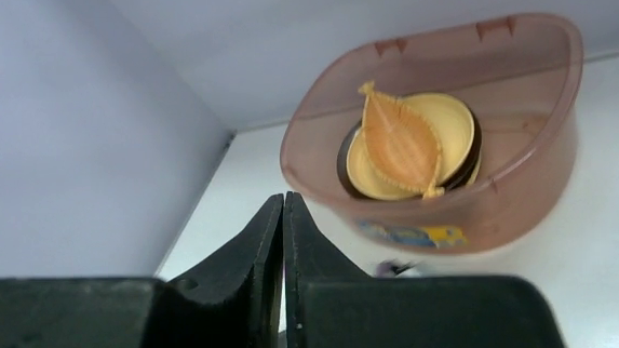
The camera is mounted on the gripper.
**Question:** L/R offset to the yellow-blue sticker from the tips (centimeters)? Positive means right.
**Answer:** +17.7

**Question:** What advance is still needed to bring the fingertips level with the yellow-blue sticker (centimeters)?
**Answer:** 16.3

